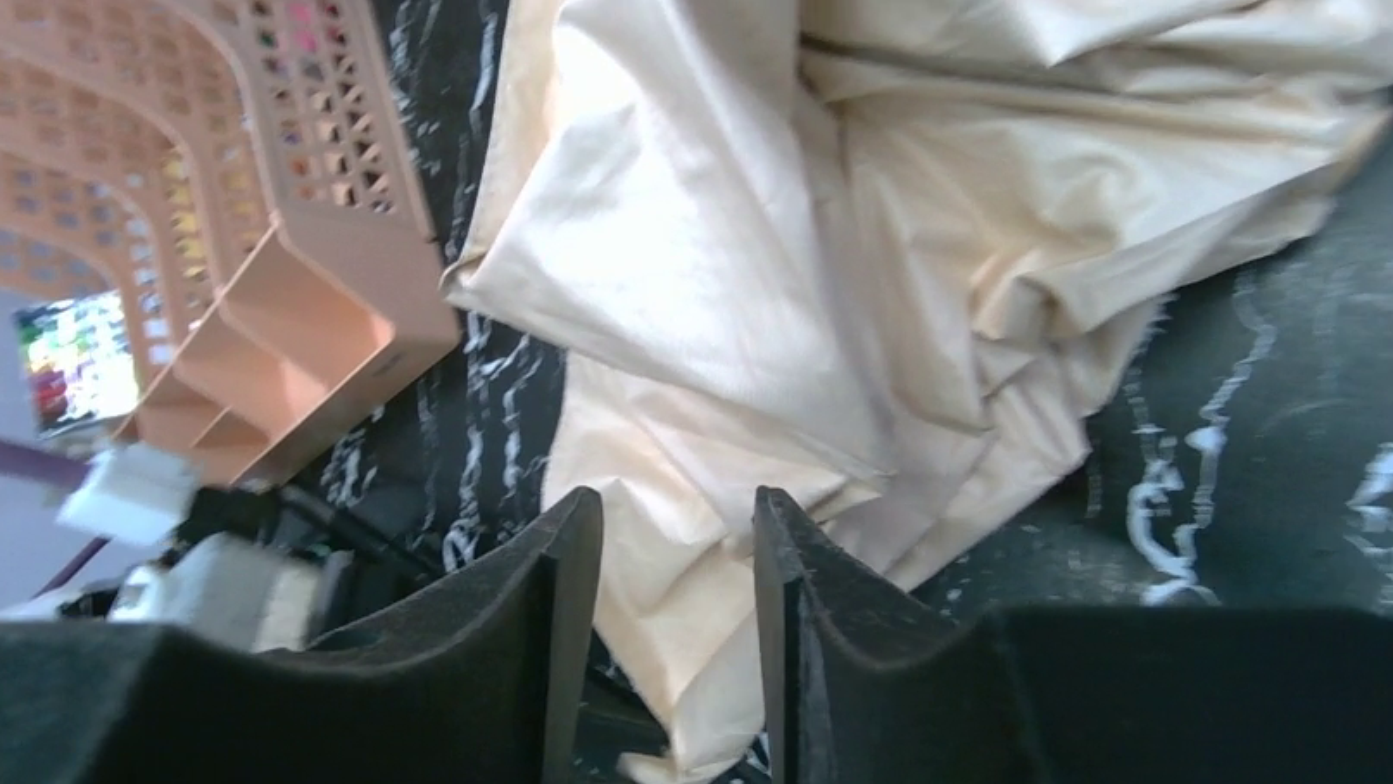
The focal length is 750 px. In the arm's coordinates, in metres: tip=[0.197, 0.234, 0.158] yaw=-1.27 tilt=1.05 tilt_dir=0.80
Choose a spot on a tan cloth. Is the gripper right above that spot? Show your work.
Tan cloth: pixel (1140, 126)
Where the gripper would land: (948, 463)
Gap right in the image ≈ 0.070 m
Gap up in the image ≈ 0.081 m
Image right, in the arm's axes = (cos(yaw), sin(yaw)) = (cos(-1.27), sin(-1.27)) = (0.296, -0.955)
Image up, in the arm's axes = (-sin(yaw), cos(yaw)) = (0.955, 0.296)
Move = gap right × image right + gap up × image up = 0.070 × (0.296, -0.955) + 0.081 × (0.955, 0.296) = (0.098, -0.043) m
Target = tip + move = (0.197, 0.234) + (0.098, -0.043) = (0.295, 0.191) m
Length of the move = √(0.098² + (-0.043)²) = 0.107 m
Lined up (within 0.02 m)? 0.107 ≥ 0.02, so no
